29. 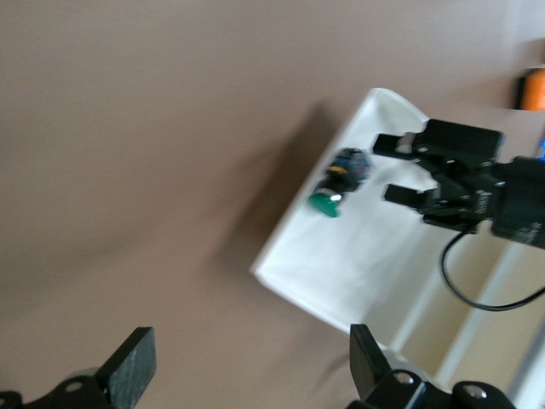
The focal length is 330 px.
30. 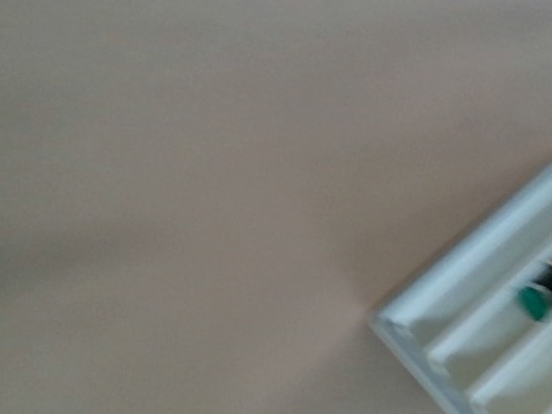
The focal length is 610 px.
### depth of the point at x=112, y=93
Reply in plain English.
Seen from the camera, the point at x=112, y=93 lies at a depth of 18.4 inches.

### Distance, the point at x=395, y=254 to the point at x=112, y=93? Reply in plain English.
The actual distance between the point at x=395, y=254 and the point at x=112, y=93 is close to 11.5 inches.

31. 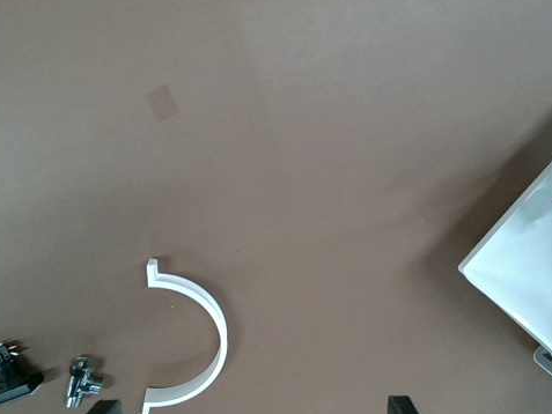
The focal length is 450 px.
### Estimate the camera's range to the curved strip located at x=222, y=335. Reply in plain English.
The camera is separated from the curved strip located at x=222, y=335 by 19.7 inches.

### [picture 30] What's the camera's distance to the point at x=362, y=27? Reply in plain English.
The distance between the camera and the point at x=362, y=27 comes out to 19.7 inches.

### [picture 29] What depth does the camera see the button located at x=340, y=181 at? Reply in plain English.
Measured from the camera, the button located at x=340, y=181 is 14.5 inches away.

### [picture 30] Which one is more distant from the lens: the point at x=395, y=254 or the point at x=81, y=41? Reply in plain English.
Comparing the point at x=81, y=41 and the point at x=395, y=254, the more distant object is the point at x=395, y=254.

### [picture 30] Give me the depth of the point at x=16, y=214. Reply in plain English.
Looking through the camera, the point at x=16, y=214 is about 18.9 inches away.

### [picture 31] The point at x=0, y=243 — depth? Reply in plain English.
The point at x=0, y=243 has a depth from the camera of 18.6 inches.

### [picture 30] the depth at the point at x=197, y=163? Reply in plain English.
The depth of the point at x=197, y=163 is 19.7 inches.

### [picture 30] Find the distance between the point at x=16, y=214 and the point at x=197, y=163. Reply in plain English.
Going straight from the point at x=16, y=214 to the point at x=197, y=163 covers 5.3 inches.

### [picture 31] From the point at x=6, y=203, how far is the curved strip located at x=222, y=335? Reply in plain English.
Between the point at x=6, y=203 and the curved strip located at x=222, y=335, the distance is 10.4 inches.

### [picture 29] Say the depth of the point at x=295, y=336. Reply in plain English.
The photo places the point at x=295, y=336 at a depth of 22.2 inches.

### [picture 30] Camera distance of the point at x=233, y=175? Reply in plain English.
In camera coordinates, the point at x=233, y=175 has a depth of 20.2 inches.

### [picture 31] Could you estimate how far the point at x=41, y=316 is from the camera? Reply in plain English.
The z-distance from the camera to the point at x=41, y=316 is 19.4 inches.

